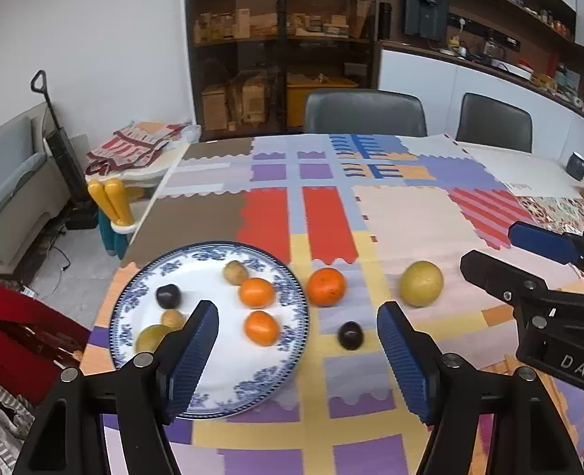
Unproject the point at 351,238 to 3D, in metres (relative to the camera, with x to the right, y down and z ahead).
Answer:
(0.080, 0.002, 0.370)

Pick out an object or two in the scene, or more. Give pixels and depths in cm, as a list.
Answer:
- plate (287, 288): 29.5 cm

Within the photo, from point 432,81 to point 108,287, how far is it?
1848 mm

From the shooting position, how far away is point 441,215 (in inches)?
16.14

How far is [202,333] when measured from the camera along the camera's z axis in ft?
0.320

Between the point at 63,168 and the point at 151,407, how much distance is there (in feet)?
6.429

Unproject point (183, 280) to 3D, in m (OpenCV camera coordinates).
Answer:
(-0.128, 0.051, 0.310)

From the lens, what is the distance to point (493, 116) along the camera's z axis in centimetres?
76.2

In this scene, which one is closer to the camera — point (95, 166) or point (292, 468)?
point (292, 468)

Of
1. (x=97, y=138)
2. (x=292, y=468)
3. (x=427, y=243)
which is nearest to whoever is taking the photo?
(x=292, y=468)

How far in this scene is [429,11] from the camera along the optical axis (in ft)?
3.291

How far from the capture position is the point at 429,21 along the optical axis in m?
1.046

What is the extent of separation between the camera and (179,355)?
7.9cm

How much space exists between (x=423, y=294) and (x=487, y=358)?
0.109 m

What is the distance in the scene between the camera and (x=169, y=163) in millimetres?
1090

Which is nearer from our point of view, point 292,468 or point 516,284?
point 516,284

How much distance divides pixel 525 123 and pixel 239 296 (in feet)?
3.881

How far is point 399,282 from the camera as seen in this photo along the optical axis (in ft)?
0.938
